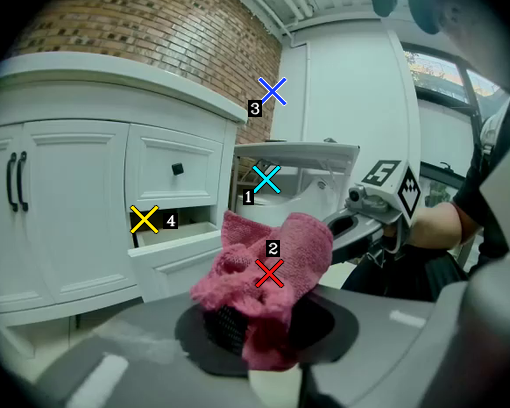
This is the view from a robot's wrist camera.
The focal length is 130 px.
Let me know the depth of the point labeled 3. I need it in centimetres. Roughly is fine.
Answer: ~128 cm
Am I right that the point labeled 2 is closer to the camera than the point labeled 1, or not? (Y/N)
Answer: Y
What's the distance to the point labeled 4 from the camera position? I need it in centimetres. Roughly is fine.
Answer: ~64 cm
